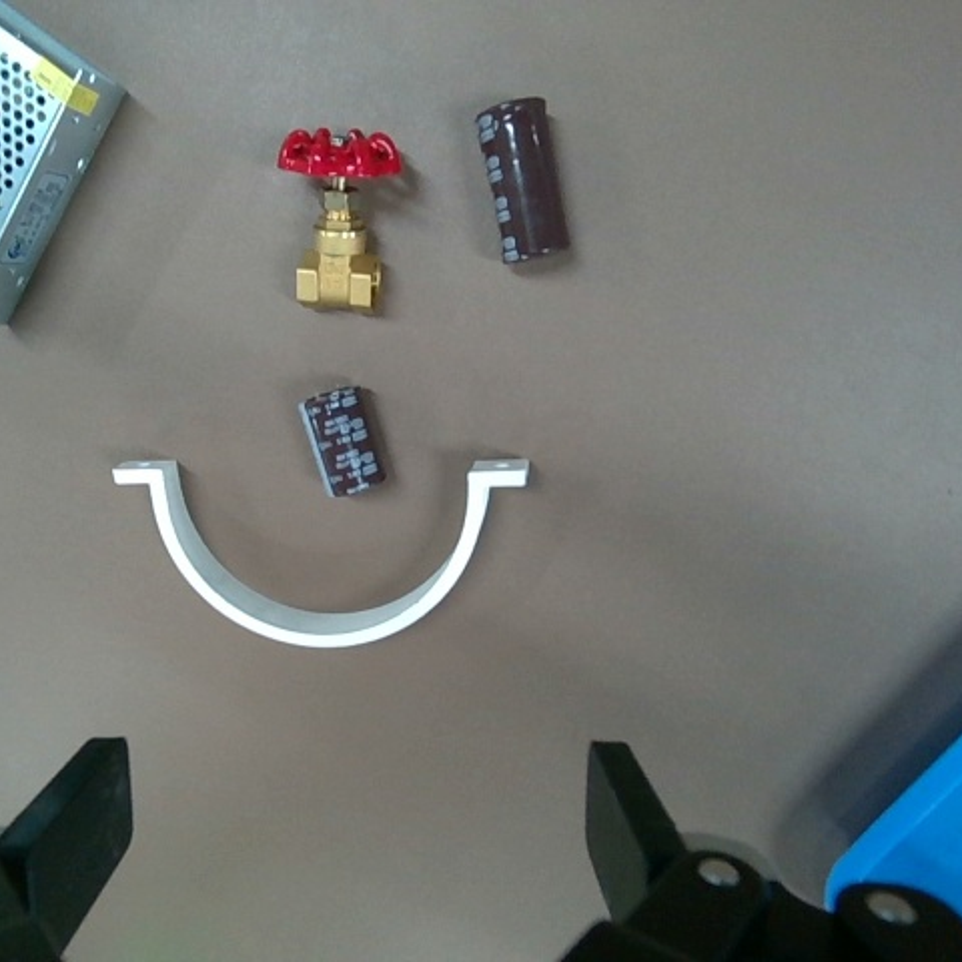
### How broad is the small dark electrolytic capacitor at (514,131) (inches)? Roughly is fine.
1

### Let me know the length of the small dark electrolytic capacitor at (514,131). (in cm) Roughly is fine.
6

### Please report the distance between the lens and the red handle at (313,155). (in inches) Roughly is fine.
12

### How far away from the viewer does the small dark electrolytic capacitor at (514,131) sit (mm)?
312

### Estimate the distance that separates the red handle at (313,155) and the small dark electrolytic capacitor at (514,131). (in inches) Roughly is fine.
3

